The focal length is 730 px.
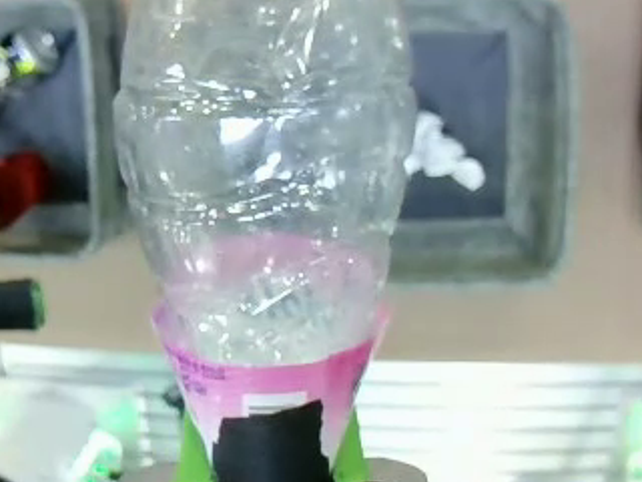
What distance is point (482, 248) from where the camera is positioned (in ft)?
2.036

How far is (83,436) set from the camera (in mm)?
859

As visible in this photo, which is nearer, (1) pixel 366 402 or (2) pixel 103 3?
(2) pixel 103 3

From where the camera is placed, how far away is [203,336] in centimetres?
10.0

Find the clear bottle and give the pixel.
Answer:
(257, 139)

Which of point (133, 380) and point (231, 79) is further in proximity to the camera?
point (133, 380)

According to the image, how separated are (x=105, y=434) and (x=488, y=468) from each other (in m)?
0.480

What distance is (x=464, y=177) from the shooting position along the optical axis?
1.929 ft

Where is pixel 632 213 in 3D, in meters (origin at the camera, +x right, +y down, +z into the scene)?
(0.275, -0.023, 0.607)

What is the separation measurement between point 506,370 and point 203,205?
77.1 centimetres

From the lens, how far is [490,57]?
577mm

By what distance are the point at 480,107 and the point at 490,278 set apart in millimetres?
139

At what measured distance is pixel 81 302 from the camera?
0.688 metres

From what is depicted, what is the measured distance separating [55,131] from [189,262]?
1.932ft

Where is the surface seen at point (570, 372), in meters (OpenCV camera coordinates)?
(0.290, 0.149, 0.807)

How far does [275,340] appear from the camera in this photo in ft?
0.325

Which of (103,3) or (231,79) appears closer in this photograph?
(231,79)

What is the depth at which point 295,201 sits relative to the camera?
95 millimetres
